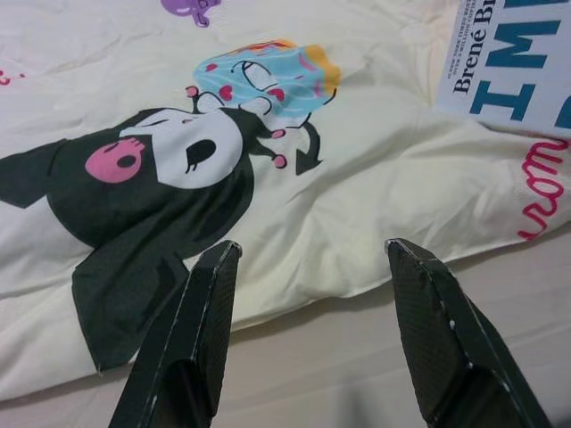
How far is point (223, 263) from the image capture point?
0.093 m

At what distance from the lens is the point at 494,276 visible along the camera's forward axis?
233 mm

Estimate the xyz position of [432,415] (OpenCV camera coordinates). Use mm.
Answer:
(31, 43, 78)

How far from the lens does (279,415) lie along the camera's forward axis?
0.196m

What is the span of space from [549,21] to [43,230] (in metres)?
0.337

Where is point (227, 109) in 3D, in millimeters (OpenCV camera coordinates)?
(-45, -79, 271)

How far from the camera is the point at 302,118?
0.895ft

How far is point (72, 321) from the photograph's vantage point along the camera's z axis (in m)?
0.205

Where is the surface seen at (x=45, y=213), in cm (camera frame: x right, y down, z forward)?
(-14.9, -0.2, 22.4)

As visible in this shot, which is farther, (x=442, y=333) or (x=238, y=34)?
(x=238, y=34)

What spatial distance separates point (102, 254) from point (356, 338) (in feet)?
0.529

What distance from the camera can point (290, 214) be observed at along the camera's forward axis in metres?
0.230

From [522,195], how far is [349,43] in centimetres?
20.0

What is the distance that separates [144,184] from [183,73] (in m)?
0.131

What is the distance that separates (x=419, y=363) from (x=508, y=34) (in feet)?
0.818

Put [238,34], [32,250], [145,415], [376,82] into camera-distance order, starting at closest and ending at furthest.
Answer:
[145,415] → [32,250] → [376,82] → [238,34]

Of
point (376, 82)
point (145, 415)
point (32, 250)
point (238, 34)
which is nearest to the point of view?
point (145, 415)

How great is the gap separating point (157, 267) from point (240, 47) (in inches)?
9.00

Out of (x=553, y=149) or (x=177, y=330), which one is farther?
(x=553, y=149)

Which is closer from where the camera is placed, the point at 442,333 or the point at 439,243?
the point at 442,333

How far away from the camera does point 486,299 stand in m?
0.226

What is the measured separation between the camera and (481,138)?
0.779 feet

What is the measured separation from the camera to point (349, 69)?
1.007 ft
